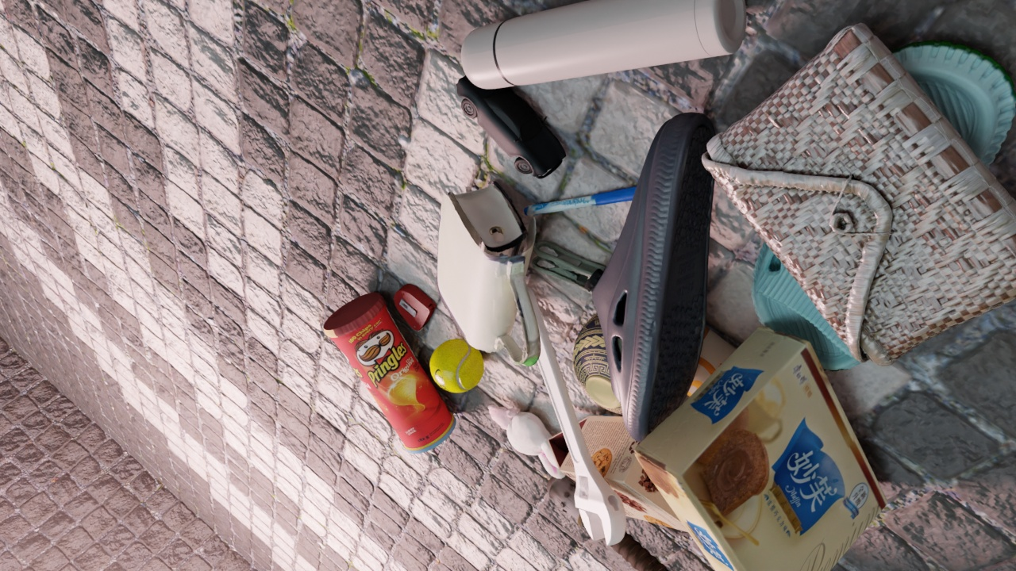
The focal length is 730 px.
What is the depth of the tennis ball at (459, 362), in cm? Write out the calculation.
Edge pixels: (457, 338), (457, 393)
Real size parallel to the image plane ≈ 6.8 cm
Size in pixels = 393 − 338 = 55 px
Depth = focal length × real size ÷ size in pixels = 730 × 6.8 ÷ 55 = 90.3 cm
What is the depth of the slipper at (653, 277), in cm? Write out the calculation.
Edge pixels: (662, 125), (641, 441)
Real size parallel to the image plane ≈ 24.9 cm
Size in pixels = √((662 − 641)² + (441 − 125)²) = 317 px
Depth = focal length × real size ÷ size in pixels = 730 × 24.9 ÷ 317 = 57.3 cm
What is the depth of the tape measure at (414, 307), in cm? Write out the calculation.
Edge pixels: (397, 290), (428, 320)
Real size parallel to the image plane ≈ 5.4 cm
Size in pixels = √((428 − 397)² + (320 − 290)²) = 43 px
Depth = focal length × real size ÷ size in pixels = 730 × 5.4 ÷ 43 = 91.7 cm
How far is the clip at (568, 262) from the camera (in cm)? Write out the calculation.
Edge pixels: (534, 248), (600, 277)
Real size parallel to the image plane ≈ 7.1 cm
Size in pixels = √((600 − 534)² + (277 − 248)²) = 72 px
Depth = focal length × real size ÷ size in pixels = 730 × 7.1 ÷ 72 = 72.0 cm
